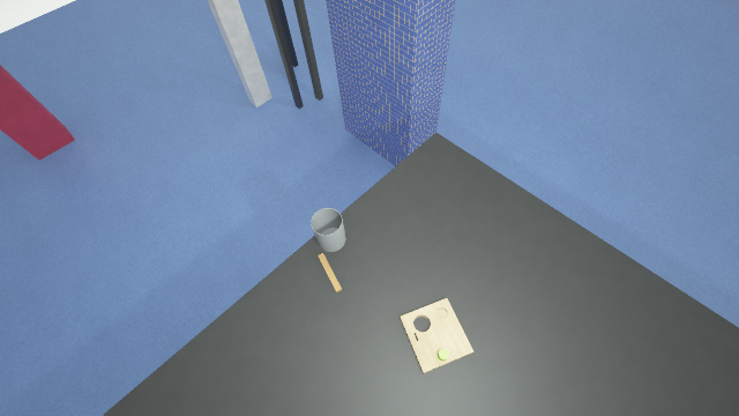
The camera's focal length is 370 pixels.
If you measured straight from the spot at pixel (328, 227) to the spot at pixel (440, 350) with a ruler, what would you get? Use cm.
44
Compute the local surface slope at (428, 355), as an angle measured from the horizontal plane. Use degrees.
0
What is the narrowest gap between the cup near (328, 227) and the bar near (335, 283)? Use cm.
1
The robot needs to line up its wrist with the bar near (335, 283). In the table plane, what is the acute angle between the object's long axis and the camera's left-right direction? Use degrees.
62
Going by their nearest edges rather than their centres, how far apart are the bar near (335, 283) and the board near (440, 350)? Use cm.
17
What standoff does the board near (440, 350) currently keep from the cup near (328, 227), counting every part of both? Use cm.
25
